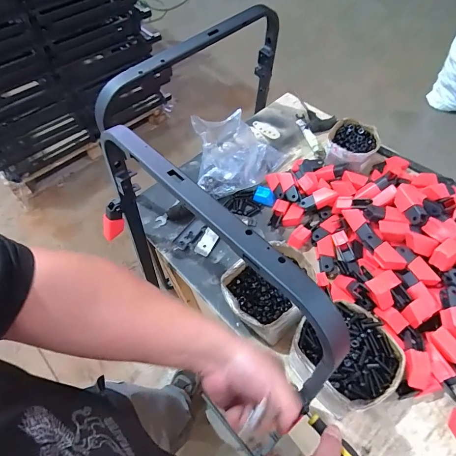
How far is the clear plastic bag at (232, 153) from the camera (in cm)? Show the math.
Endpoints: (201, 156), (285, 155)
Physical size: about 20.9 cm
Apparent size = sqrt((285 - 201)^2 + (156 - 155)^2) = 84 px
Focal length: about 330 px
Distance = focal length * physical size / apparent size = 330 * 20.9 / 84 = 82.1 cm
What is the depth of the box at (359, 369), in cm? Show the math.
Endpoints: (301, 319), (394, 393)
Physical size: about 19.8 cm
Apparent size = sqrt((394 - 301)^2 + (393 - 319)^2) = 119 px
Distance = focal length * physical size / apparent size = 330 * 19.8 / 119 = 54.9 cm
